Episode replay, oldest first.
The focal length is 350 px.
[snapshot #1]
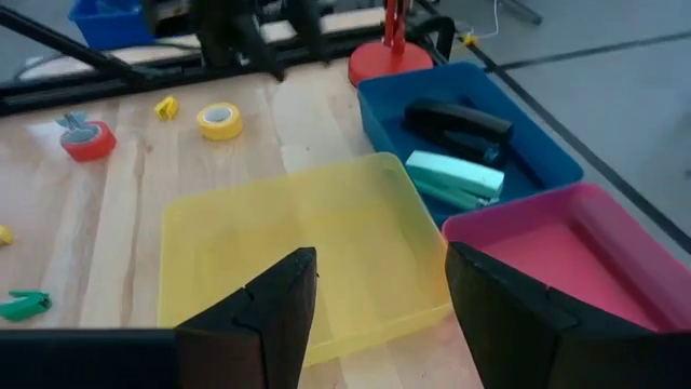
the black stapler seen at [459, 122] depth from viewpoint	45.4 centimeters
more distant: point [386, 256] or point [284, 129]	point [284, 129]
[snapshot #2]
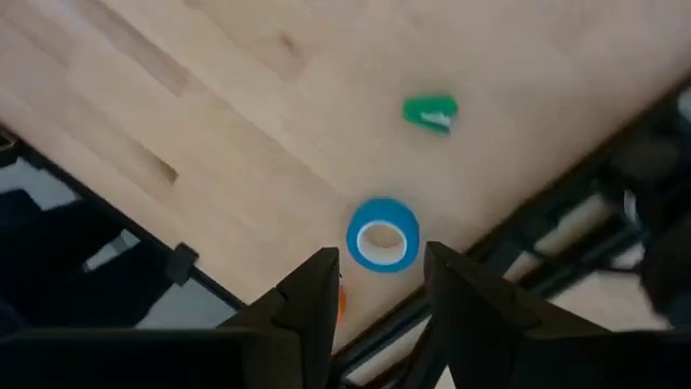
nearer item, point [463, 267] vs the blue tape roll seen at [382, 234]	point [463, 267]
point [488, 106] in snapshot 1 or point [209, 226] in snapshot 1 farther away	point [488, 106] in snapshot 1
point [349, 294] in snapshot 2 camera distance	35.7 centimeters
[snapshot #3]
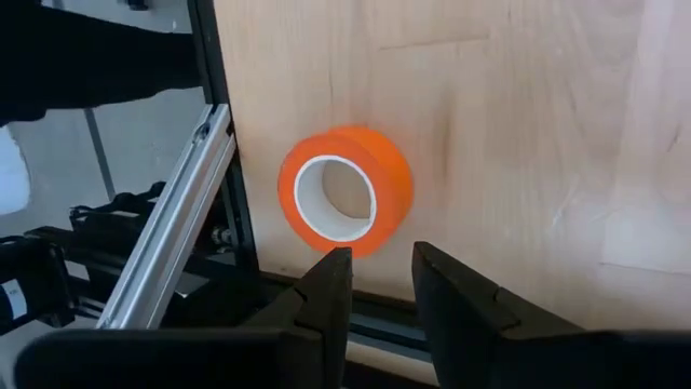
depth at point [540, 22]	12.3 centimeters
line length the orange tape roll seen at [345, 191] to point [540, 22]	10.8 centimeters
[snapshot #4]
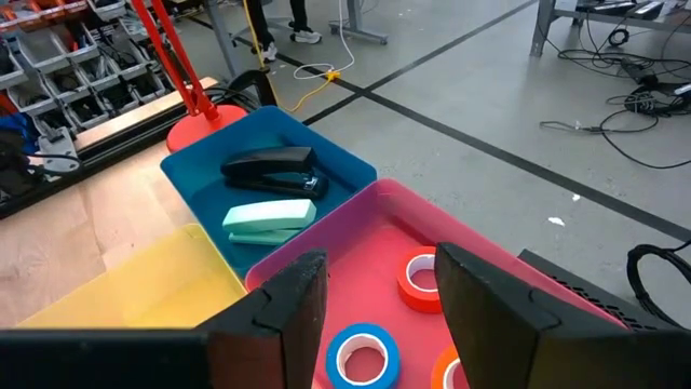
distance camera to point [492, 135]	183.7 centimeters
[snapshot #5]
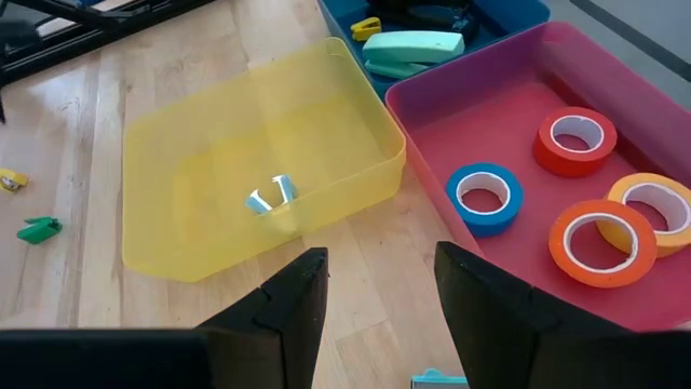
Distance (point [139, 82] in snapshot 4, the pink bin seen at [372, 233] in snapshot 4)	211.3 centimeters
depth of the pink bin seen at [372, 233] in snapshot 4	40.8 centimeters
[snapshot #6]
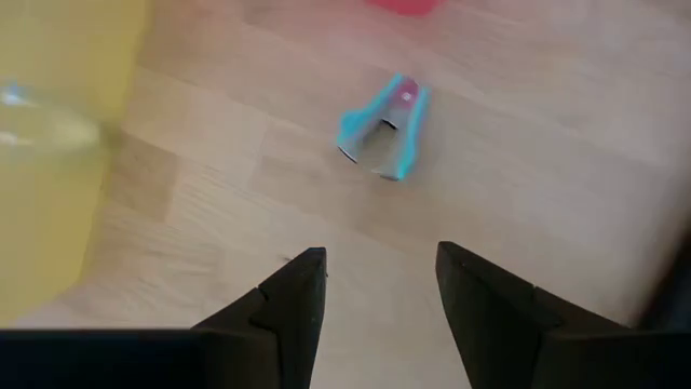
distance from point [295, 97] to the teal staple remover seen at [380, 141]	6.2 centimeters
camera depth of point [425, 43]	19.5 centimeters
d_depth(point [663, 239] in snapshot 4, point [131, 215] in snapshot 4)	74.9 centimeters
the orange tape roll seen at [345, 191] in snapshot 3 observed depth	18.1 centimeters
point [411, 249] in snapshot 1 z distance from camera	38.9 centimeters
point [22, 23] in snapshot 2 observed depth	31.9 centimeters
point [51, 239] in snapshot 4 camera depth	49.0 centimeters
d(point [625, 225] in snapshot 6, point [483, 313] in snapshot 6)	16.0 centimeters
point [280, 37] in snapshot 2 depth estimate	27.1 centimeters
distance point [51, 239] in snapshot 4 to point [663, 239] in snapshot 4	173.7 centimeters
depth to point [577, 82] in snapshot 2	23.5 centimeters
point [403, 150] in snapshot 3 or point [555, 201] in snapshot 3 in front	point [555, 201] in snapshot 3
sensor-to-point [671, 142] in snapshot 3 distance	11.7 centimeters
